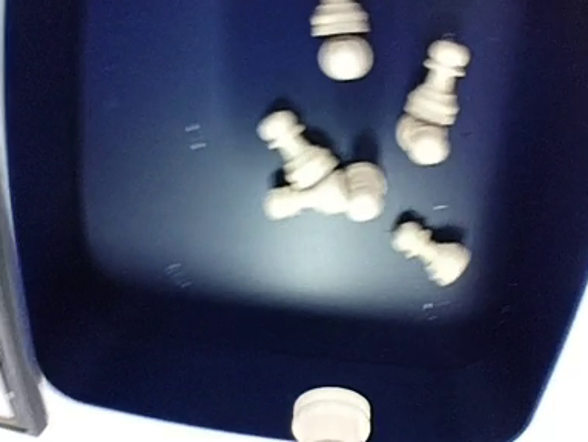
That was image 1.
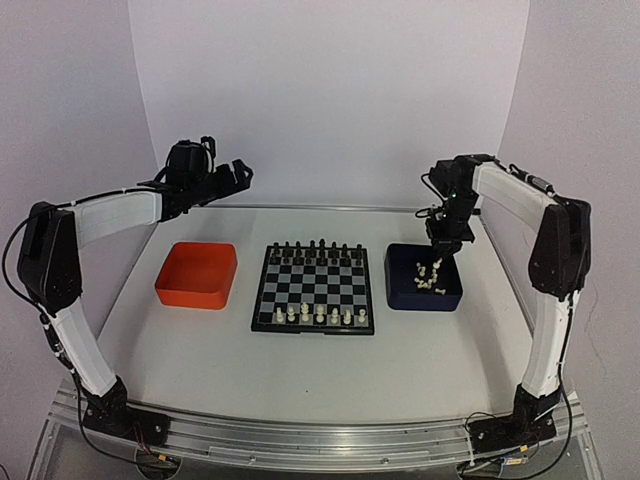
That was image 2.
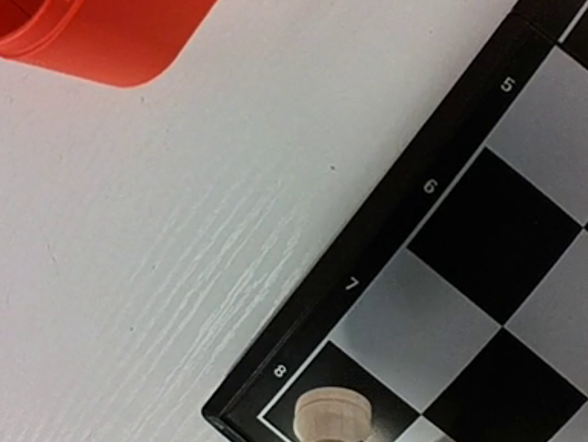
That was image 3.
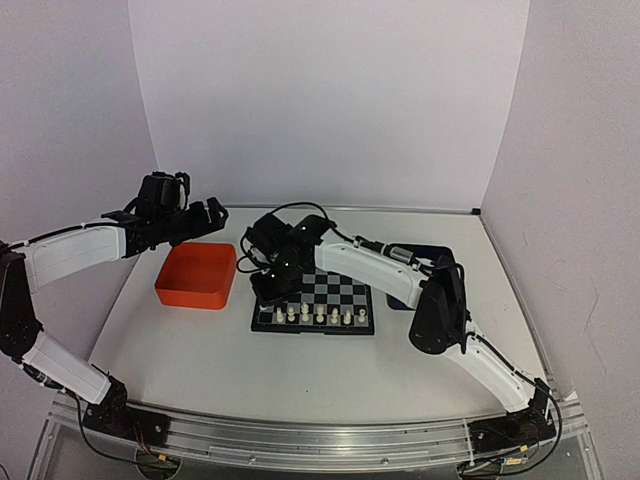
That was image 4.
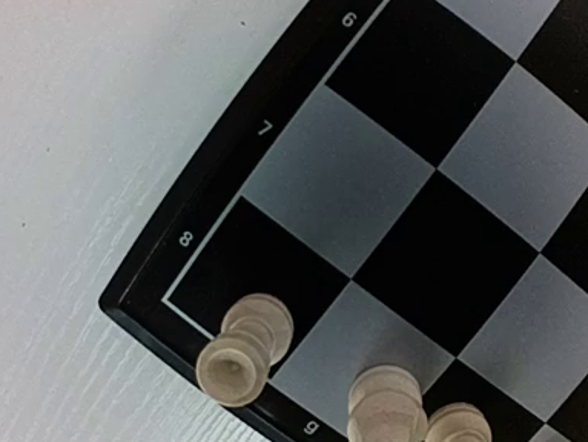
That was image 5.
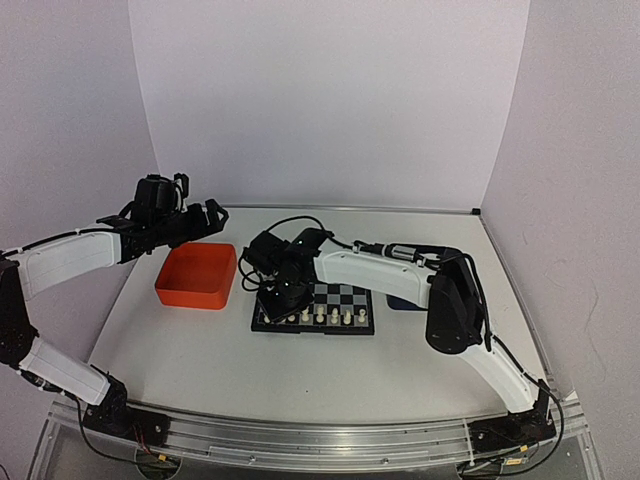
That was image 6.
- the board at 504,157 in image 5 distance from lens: 11.2 centimetres
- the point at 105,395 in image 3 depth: 17.7 centimetres
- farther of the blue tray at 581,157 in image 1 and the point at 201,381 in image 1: the point at 201,381 in image 1
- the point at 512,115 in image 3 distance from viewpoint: 11.8 centimetres
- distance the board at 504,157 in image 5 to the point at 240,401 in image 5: 7.7 centimetres
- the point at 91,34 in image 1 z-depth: 18.4 centimetres
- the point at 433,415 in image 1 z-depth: 18.8 centimetres
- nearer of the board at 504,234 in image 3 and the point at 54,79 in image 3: the board at 504,234 in image 3
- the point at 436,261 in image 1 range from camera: 19.9 centimetres
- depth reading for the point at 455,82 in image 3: 13.5 centimetres
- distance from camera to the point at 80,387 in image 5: 14.7 centimetres
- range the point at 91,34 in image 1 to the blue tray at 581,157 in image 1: 17.9 centimetres
